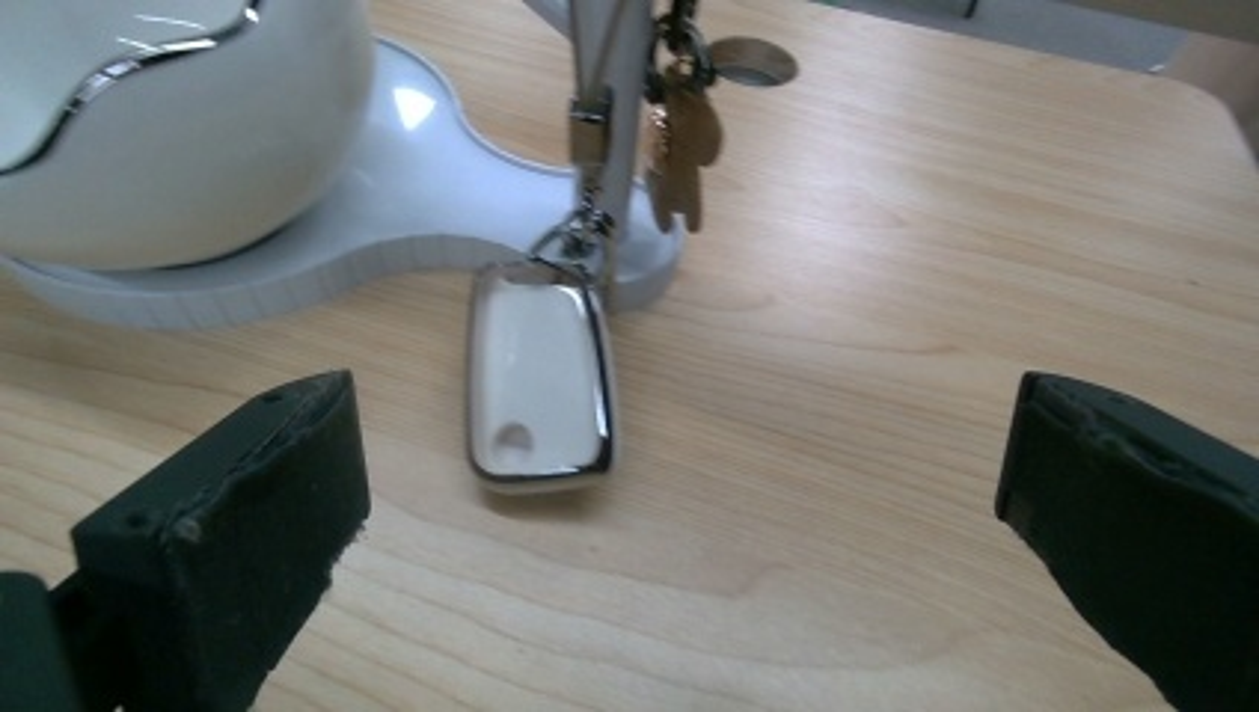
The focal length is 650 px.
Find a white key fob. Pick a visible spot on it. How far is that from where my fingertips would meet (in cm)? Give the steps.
Where the fingertips would meet: at (679, 393), depth ≈ 11.2 cm
White key fob: at (538, 375), depth ≈ 17.4 cm
Forward = object depth - fingertip depth = 17.4 - 11.2 = 6.2 cm
Right of the fingertips ≈ -3.3 cm
Down from the fingertips ≈ -0.1 cm
Distance = √(forward² + right² + down²) = √(6.2² + (-3.3)² + (-0.1)²) = 7.0 cm
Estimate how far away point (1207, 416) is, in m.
0.214
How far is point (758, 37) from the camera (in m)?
0.349
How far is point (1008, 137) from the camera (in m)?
0.309
